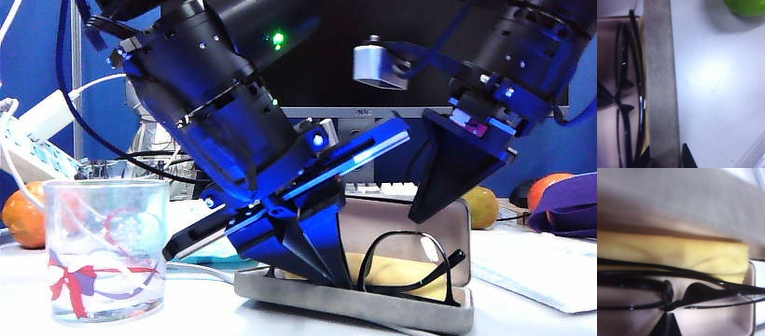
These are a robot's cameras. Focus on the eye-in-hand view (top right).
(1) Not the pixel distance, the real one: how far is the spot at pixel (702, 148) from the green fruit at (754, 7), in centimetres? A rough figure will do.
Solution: 14
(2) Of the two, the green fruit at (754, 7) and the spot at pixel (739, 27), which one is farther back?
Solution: spot at pixel (739, 27)
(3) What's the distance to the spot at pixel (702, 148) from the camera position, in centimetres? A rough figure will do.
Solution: 16
